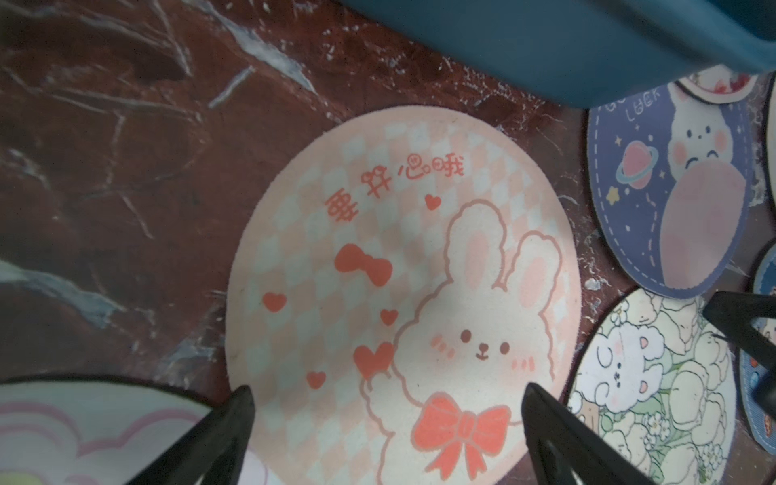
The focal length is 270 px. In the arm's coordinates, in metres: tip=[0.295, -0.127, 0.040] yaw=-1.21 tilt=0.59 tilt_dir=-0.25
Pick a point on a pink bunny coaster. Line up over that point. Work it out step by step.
Pink bunny coaster: at (398, 272)
Where the gripper would land: (367, 365)
Gap right in the image: about 0.014 m
Gap up in the image: about 0.037 m
Image right, in the arm's axes = (cos(yaw), sin(yaw)) = (cos(-1.21), sin(-1.21)) = (0.353, -0.936)
Image up, in the arm's axes = (-sin(yaw), cos(yaw)) = (0.936, 0.353)
Move = gap right * image right + gap up * image up = 0.014 * (0.353, -0.936) + 0.037 * (0.936, 0.353) = (0.040, 0.000) m
Target = tip + move = (0.295, -0.127) + (0.040, 0.000) = (0.335, -0.127) m
Distance to move = sqrt(0.040^2 + 0.000^2) = 0.040 m
Lined up to begin with (within 0.02 m)? 0.040 >= 0.02, so no
